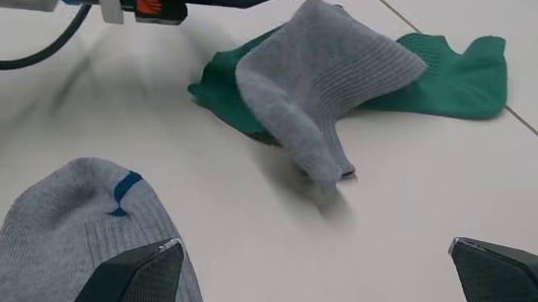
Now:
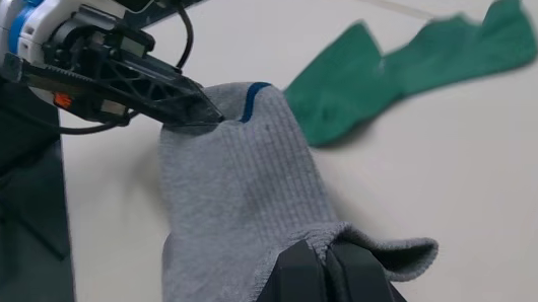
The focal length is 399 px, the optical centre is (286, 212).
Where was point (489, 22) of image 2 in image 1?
[468, 58]
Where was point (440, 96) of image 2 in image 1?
[395, 123]
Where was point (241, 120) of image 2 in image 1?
moved
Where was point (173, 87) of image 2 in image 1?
moved
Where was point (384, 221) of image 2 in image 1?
[292, 255]
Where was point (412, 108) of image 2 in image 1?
[363, 127]
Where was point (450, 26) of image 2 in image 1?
[428, 48]
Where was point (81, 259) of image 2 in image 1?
out of view
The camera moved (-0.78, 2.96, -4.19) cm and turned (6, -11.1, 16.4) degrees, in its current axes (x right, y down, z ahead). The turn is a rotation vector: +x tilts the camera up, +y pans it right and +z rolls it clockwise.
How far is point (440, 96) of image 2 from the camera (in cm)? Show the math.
In image 1: (395, 123)
Lens distortion: small
Without the rotation = (395, 123) rotated by (-6, 11.1, -16.4) degrees = (453, 122)
Disparity in y = 122 - 96 = 26 px
Pixels from centre = 122 - 212 = -90 px
Depth = (focal length * move down - pixels from centre * move ahead) / disparity = (399 * 2.96 - (-90) * (-4.19)) / 26 = (1181.04 - 377.1) / 26 = 803.94 / 26 = 30.9 cm
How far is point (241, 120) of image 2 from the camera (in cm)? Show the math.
In image 1: it moved, so can't triangulate
Depth ≈ 18.5 cm
